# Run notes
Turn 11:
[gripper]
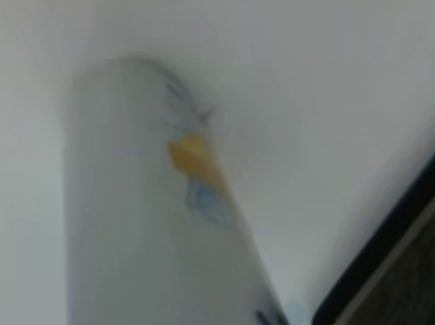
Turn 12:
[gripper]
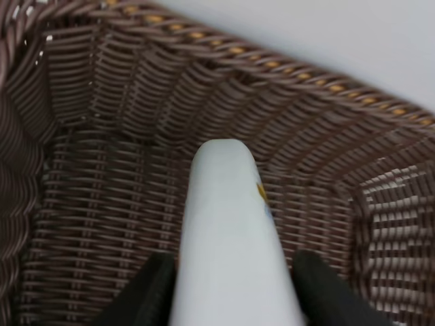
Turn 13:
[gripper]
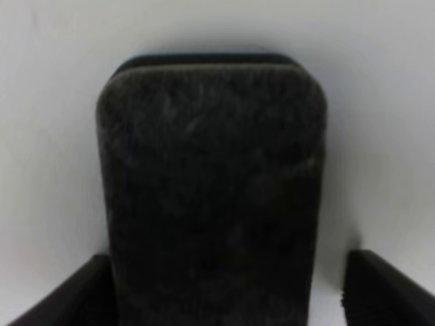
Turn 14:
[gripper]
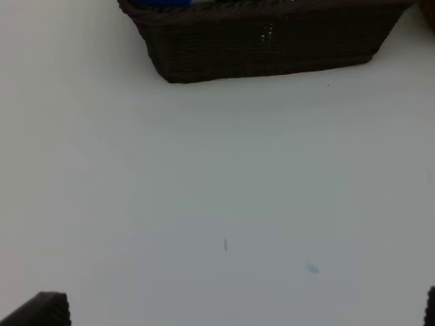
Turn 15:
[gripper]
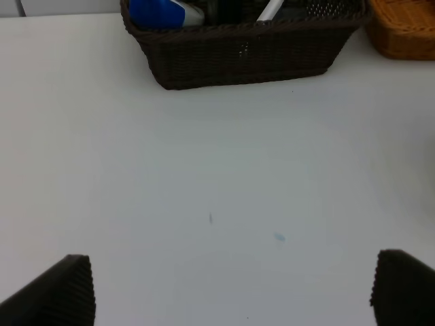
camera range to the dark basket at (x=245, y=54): 50.1 cm
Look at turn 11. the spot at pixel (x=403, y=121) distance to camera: 24.1 cm
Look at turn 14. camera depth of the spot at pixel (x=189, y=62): 50.9 cm
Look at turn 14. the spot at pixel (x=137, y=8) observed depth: 45.0 cm
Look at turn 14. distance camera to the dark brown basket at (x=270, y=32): 49.4 cm
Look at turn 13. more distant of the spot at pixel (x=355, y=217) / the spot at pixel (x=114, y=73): the spot at pixel (x=355, y=217)
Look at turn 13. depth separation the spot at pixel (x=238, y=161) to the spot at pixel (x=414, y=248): 3.9 cm
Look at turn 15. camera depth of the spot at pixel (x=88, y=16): 61.4 cm
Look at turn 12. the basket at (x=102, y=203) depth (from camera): 25.9 cm
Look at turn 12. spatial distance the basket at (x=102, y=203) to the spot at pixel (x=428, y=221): 22.4 cm
